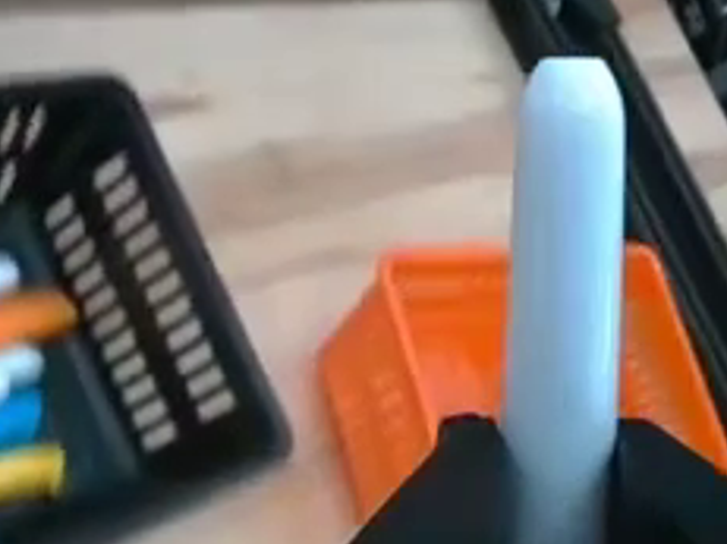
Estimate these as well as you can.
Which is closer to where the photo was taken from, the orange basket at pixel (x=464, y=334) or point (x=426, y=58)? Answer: the orange basket at pixel (x=464, y=334)
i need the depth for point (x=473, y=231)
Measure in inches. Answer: 16.9 in
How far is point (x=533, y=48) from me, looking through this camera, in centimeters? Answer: 50.0 cm
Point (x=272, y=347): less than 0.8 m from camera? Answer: yes
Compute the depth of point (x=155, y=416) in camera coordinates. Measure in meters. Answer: 0.284 m
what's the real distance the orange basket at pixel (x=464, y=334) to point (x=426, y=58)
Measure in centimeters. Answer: 13.8 cm
